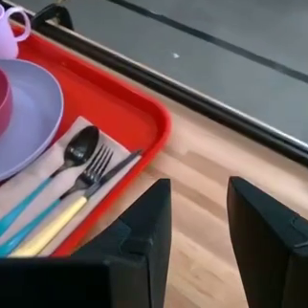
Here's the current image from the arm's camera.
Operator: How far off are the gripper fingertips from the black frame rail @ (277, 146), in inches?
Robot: about 15.2 in
